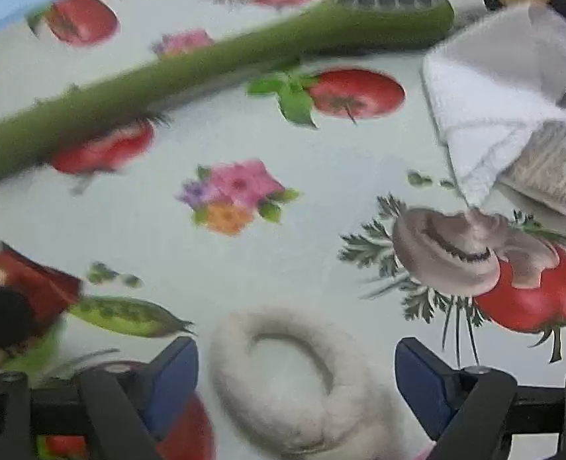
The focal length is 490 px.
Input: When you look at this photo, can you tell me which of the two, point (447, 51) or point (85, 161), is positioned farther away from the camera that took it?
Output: That's point (447, 51).
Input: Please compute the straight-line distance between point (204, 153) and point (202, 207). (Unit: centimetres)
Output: It's about 4.5 centimetres.
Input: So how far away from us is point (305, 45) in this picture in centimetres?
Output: It's 34.3 centimetres away.
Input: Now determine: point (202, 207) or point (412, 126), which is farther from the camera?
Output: Point (412, 126) is further.
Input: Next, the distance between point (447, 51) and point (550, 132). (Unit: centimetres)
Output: Straight line: 10.9 centimetres.
